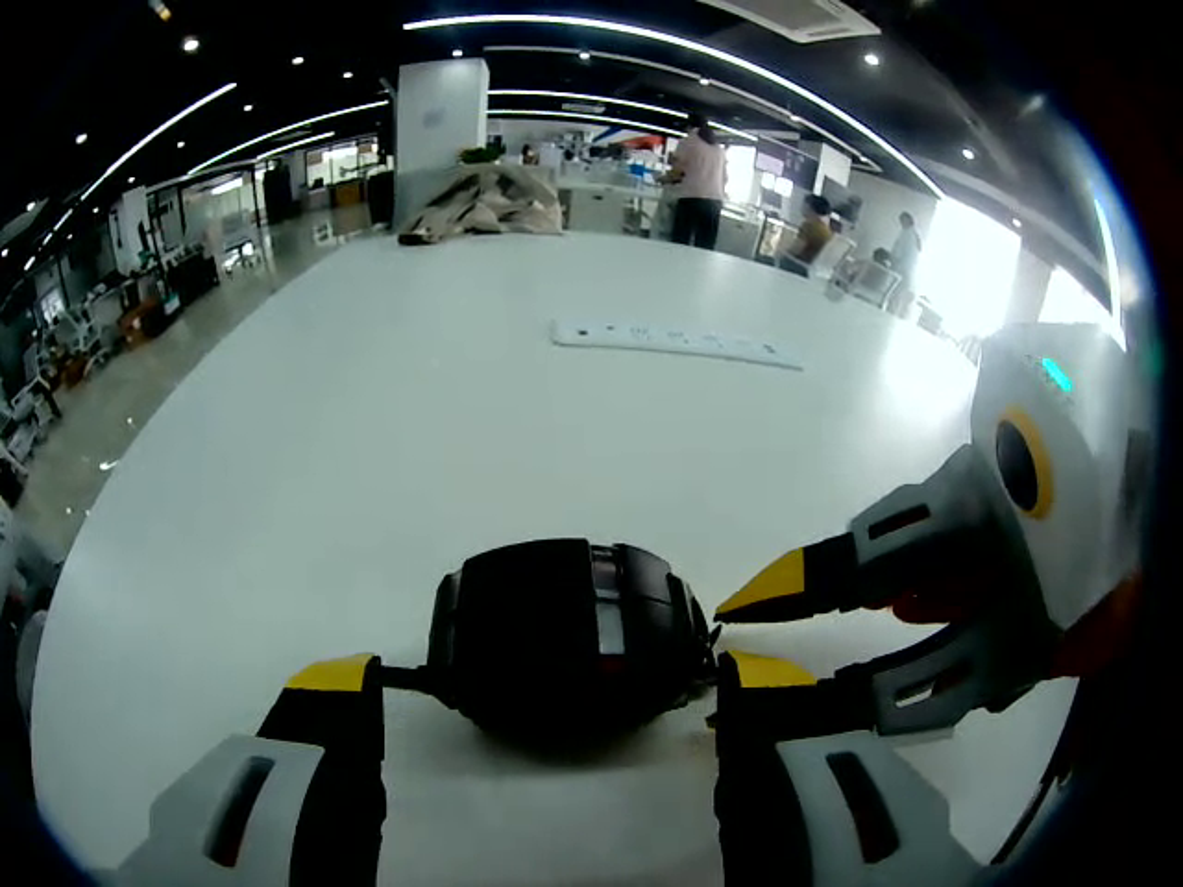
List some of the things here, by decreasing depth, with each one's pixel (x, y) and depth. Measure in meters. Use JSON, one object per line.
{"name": "white office chair", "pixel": [840, 246], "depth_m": 1.958}
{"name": "beige cloth bag", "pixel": [487, 198], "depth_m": 0.742}
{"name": "white power strip", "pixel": [614, 335], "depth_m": 0.379}

